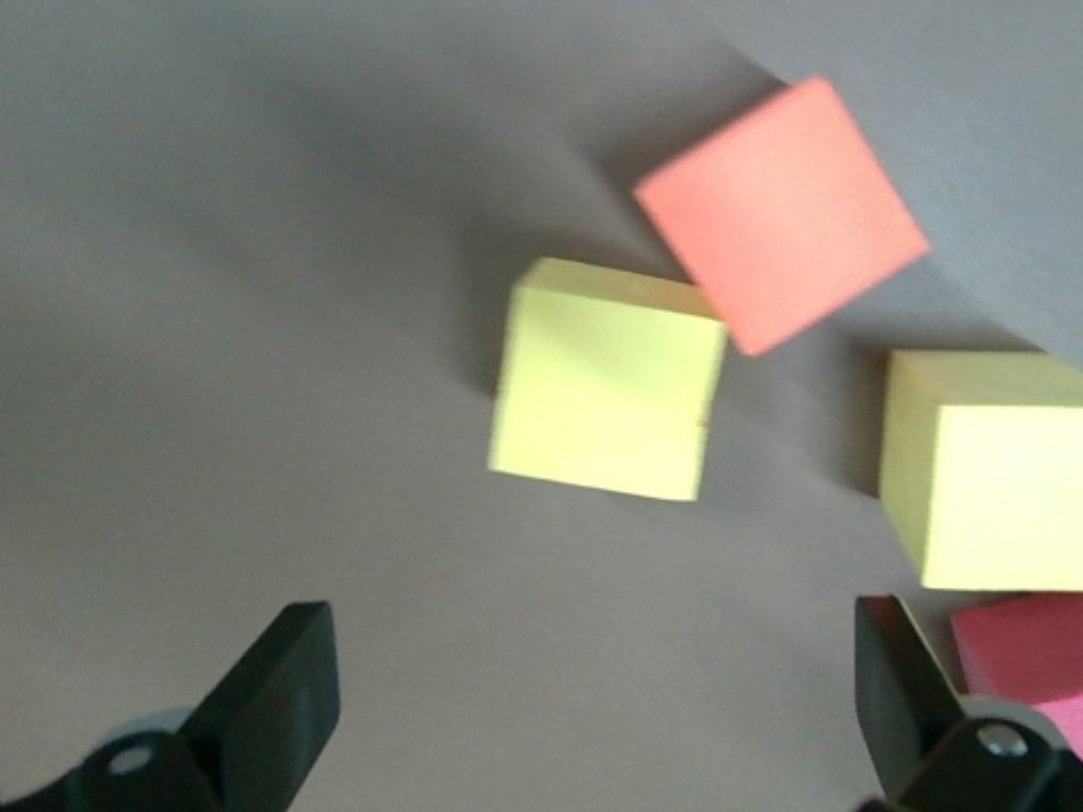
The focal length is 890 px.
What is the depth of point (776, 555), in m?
0.336
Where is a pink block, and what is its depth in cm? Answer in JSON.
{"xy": [1077, 658], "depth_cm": 30.0}
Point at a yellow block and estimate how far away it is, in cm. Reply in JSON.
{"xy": [612, 354], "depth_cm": 26.5}
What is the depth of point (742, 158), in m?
0.250
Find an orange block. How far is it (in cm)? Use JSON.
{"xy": [778, 213], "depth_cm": 25.3}
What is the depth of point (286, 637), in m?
0.133
